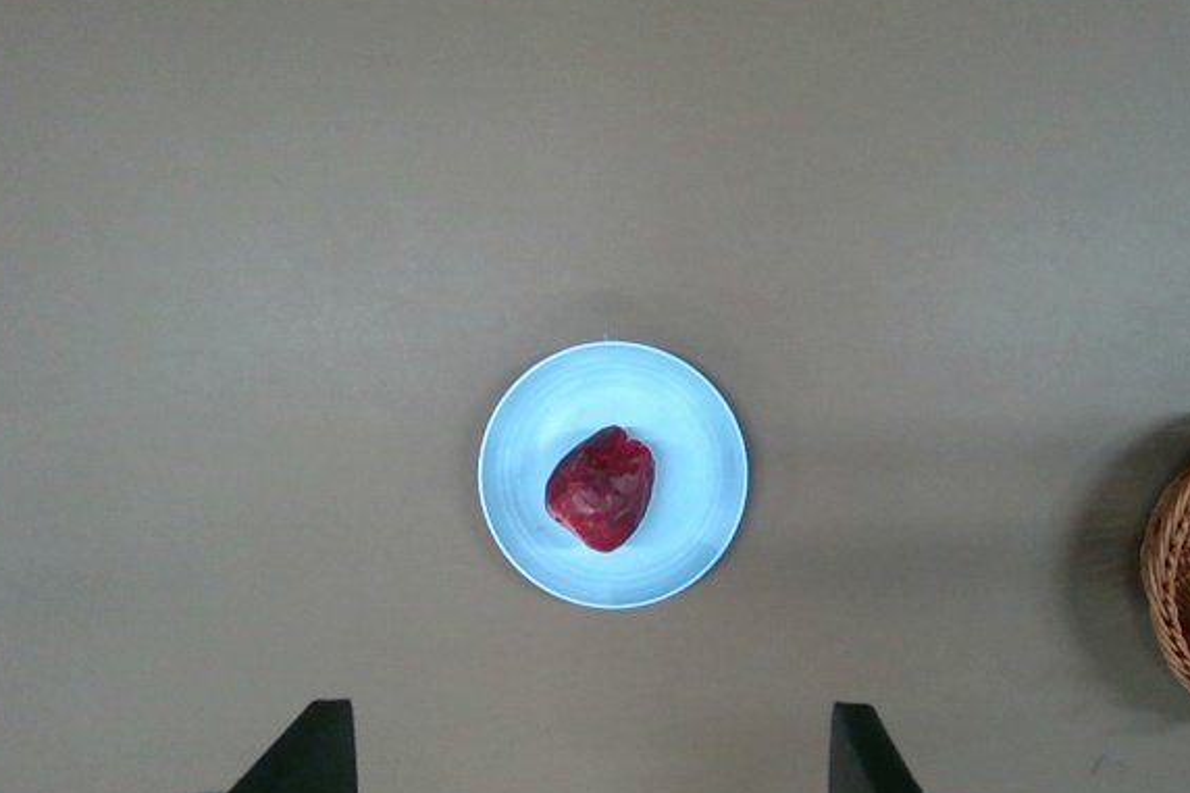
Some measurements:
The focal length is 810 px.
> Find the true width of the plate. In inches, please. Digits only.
7.9
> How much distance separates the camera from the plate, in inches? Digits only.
23.8
